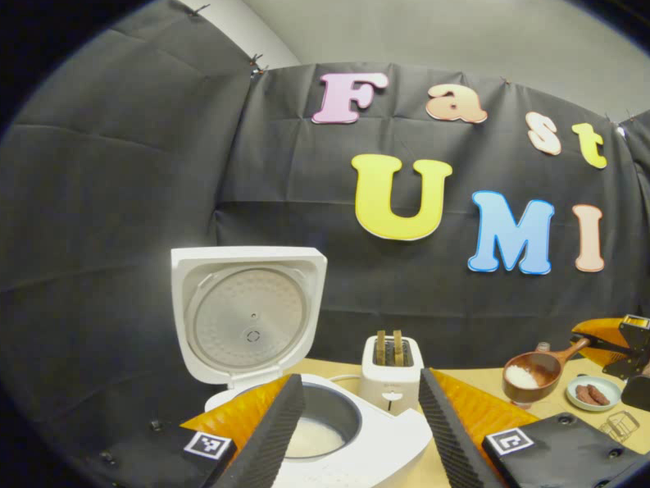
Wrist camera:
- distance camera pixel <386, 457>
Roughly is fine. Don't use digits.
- twenty centimetres
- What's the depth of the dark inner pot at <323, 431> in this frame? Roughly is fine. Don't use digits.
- thirty-eight centimetres
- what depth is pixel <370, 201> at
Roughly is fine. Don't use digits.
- eighty-eight centimetres
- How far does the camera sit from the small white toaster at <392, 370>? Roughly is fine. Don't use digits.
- forty-seven centimetres
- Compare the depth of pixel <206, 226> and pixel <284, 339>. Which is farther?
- pixel <206, 226>
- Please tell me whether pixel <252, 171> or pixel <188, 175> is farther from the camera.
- pixel <252, 171>
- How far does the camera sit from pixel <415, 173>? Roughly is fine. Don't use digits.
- eighty-six centimetres
